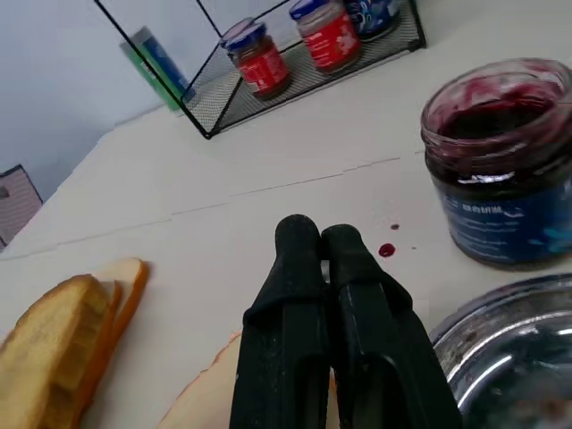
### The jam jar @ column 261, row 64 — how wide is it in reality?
The breadth of the jam jar @ column 261, row 64 is about 5.2 cm.

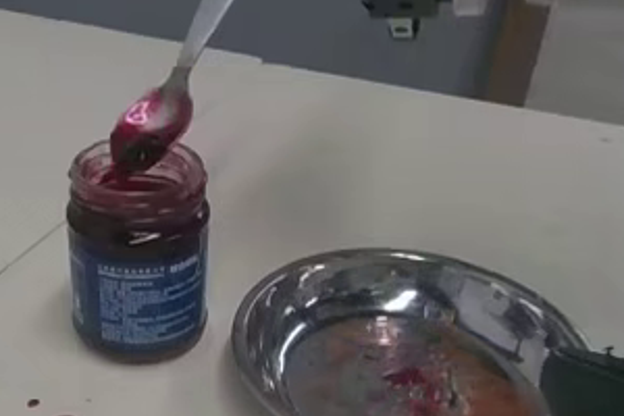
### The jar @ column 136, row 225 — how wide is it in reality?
The breadth of the jar @ column 136, row 225 is about 5.3 cm.

